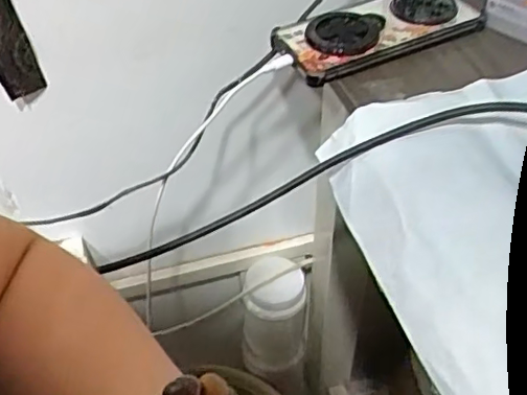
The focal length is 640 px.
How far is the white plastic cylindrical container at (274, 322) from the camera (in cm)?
82.0
